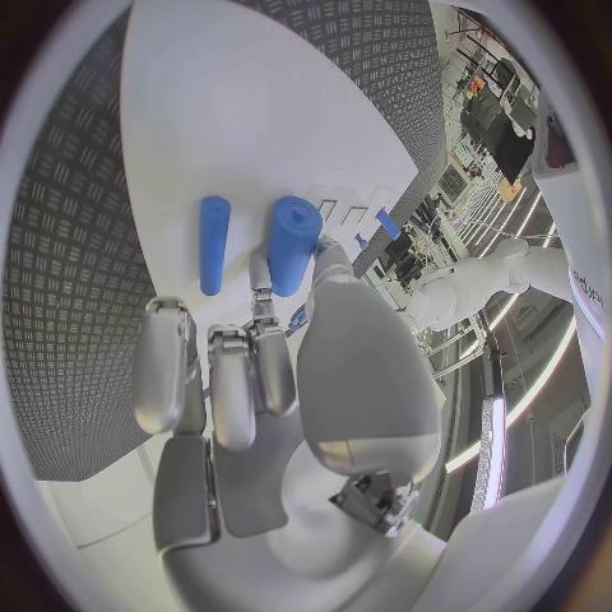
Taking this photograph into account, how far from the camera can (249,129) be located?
0.197 ft

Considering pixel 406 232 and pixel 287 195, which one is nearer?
pixel 287 195

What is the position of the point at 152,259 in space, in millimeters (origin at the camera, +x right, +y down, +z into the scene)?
(-78, -20, 69)

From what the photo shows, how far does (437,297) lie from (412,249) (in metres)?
1.62

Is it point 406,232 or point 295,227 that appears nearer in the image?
point 295,227

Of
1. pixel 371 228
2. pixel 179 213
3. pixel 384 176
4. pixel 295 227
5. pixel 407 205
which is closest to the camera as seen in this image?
pixel 179 213

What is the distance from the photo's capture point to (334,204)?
0.426ft

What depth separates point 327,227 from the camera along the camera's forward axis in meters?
0.15

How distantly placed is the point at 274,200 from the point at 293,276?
4.5 cm

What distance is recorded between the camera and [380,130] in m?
0.11

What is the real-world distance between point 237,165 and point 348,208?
0.10 m

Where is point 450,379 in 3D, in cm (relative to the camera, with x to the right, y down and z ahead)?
(213.0, 83.7, 179.8)

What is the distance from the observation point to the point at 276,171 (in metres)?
0.09

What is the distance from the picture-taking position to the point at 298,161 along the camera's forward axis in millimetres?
92

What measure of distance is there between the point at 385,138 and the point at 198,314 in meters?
0.21

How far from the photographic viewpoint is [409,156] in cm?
18.2

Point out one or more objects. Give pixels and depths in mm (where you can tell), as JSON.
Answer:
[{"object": "thinner blue peg", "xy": [213, 244], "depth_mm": 76}, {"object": "board", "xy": [230, 115]}, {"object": "thick blue cylinder", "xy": [291, 244], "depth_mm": 103}]

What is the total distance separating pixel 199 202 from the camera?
0.07 m
